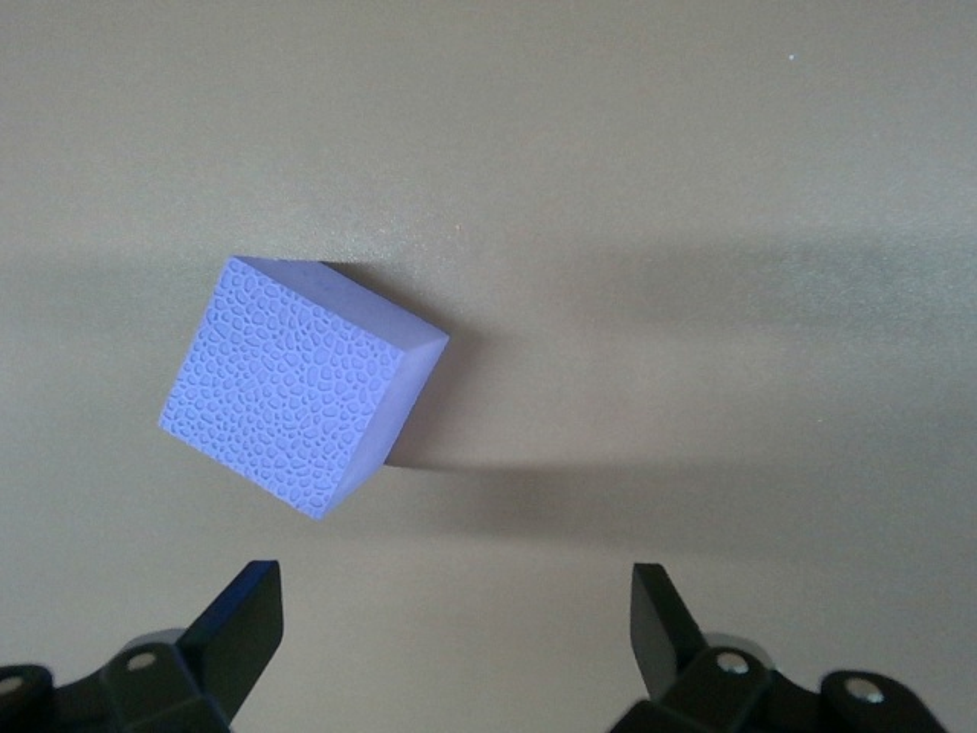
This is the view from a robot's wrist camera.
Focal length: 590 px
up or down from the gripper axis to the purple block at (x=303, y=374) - up
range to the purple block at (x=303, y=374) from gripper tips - 76 millimetres
